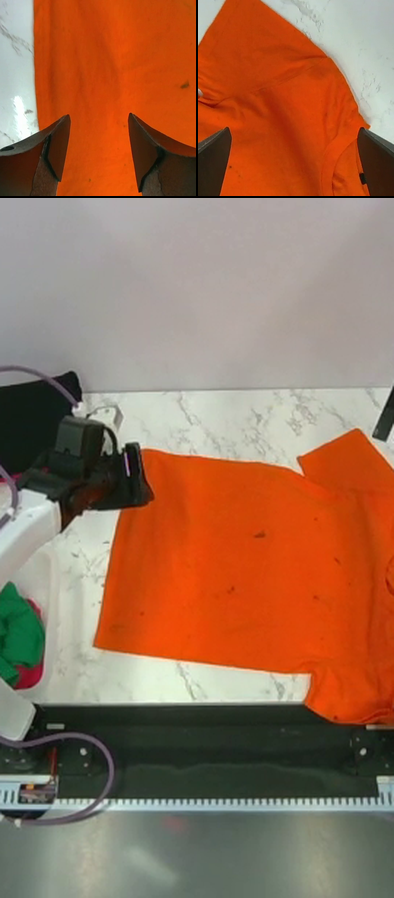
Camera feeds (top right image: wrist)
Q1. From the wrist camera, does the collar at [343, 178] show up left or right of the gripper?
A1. Right, no doubt.

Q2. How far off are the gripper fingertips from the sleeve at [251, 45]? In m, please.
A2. 0.235 meters away.

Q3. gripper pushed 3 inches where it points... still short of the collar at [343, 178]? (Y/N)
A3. N

